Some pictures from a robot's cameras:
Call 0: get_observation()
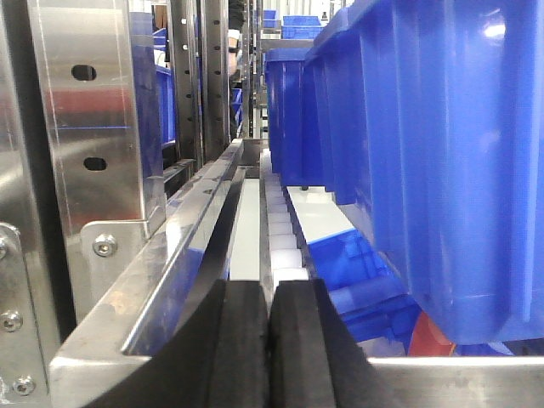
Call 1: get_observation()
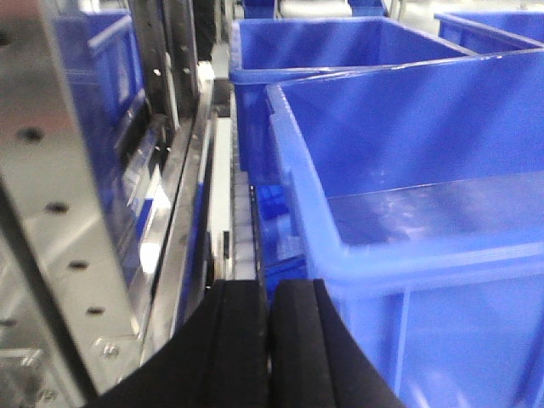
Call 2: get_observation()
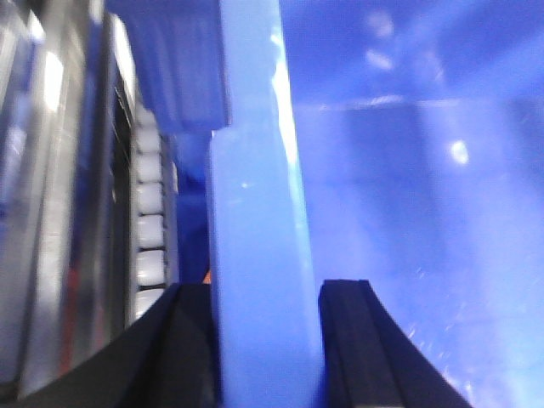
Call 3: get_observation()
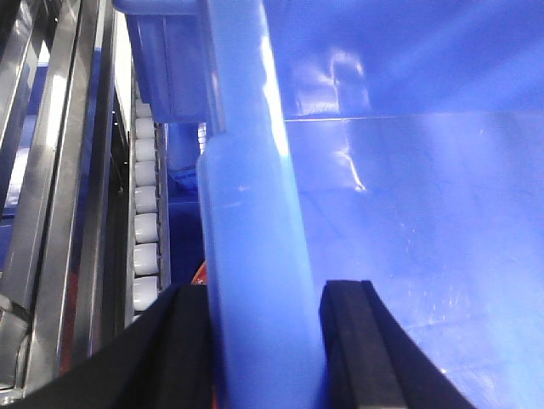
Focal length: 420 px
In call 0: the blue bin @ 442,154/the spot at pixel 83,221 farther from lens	the spot at pixel 83,221
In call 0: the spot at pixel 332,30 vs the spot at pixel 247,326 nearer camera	the spot at pixel 247,326
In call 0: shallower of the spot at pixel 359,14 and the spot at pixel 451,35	the spot at pixel 451,35
